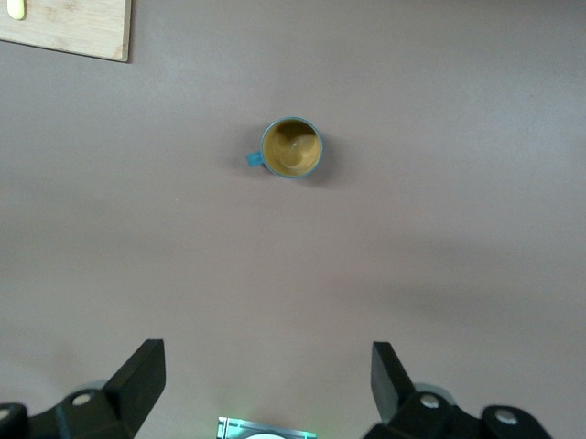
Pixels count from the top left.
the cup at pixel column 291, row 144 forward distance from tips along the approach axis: 419 mm.
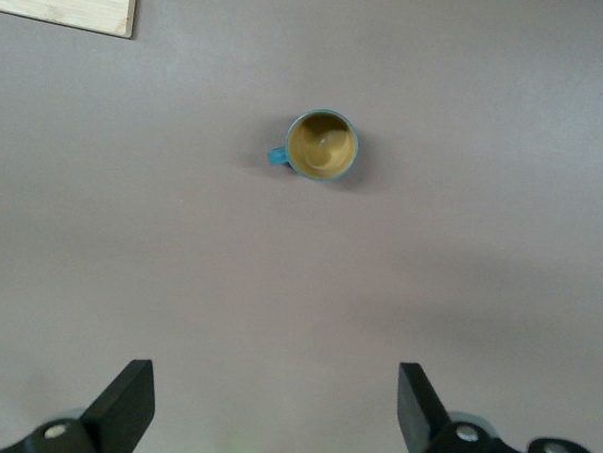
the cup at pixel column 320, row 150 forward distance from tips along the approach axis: 424 mm.
